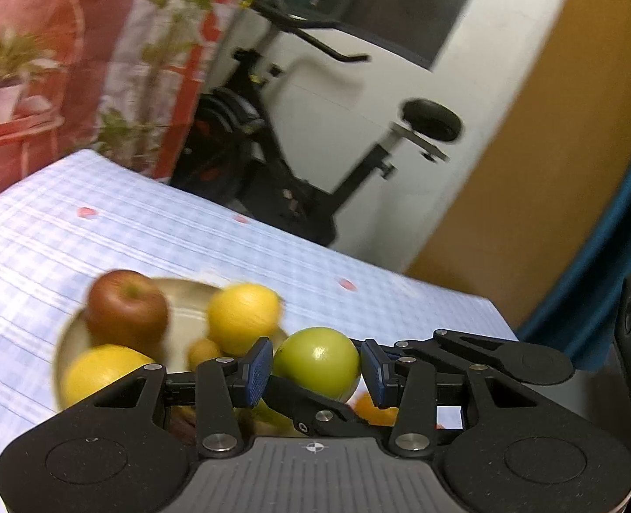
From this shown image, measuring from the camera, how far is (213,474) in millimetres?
49

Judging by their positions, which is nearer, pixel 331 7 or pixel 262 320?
pixel 262 320

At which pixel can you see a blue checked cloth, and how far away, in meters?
(59, 252), 0.243 meters

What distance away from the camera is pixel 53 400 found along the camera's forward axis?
0.478 ft

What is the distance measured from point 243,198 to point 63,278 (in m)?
1.006

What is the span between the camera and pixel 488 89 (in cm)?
101.2

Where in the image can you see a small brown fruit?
(205, 352)

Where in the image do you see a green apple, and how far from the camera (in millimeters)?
[318, 362], 136 millimeters

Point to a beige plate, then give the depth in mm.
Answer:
[178,296], 261 mm

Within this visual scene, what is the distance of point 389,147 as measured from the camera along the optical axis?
942 mm

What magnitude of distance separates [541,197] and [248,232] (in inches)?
22.79

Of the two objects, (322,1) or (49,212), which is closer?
(49,212)

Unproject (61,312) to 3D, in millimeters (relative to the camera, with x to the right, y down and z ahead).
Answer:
(-203, 43, 200)

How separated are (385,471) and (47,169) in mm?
509

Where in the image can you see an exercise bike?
(315, 202)

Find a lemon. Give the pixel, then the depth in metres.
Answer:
(244, 311), 0.228 metres

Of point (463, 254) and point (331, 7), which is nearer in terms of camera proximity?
point (463, 254)

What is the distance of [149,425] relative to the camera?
0.194 ft

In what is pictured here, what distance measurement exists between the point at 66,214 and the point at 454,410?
0.491 meters

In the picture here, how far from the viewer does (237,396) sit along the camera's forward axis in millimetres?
91

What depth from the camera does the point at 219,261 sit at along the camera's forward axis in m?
0.357

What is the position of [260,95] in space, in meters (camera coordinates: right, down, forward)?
(-0.190, -0.560, 1.030)

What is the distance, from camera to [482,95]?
3.379 feet
